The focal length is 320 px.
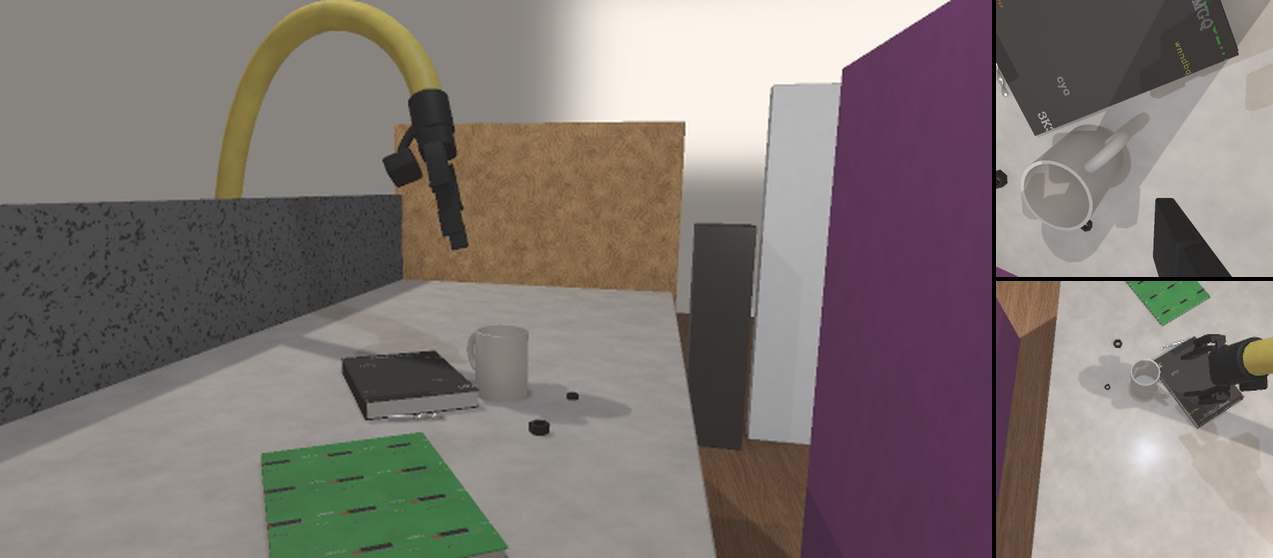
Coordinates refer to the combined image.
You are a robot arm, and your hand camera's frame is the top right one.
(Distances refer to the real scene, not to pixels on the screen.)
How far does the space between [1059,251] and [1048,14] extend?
0.28 m

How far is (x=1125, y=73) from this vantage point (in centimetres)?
25.9

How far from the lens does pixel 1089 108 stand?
279 mm

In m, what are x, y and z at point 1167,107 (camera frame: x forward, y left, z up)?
(0.282, -0.028, 0.027)

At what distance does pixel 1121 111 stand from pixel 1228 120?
0.09 meters

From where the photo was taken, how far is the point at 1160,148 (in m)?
0.30

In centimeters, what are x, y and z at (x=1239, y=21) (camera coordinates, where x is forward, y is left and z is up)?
(24.4, -7.6, 8.5)

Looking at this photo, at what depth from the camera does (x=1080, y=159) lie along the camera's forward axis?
0.25 m

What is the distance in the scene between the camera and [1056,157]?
0.24 meters

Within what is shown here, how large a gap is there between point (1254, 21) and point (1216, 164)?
11.9 cm

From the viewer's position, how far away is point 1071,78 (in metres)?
0.27

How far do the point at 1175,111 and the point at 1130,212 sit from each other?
0.400 ft

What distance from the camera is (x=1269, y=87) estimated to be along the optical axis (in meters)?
0.26

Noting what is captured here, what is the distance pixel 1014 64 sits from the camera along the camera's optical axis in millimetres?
282
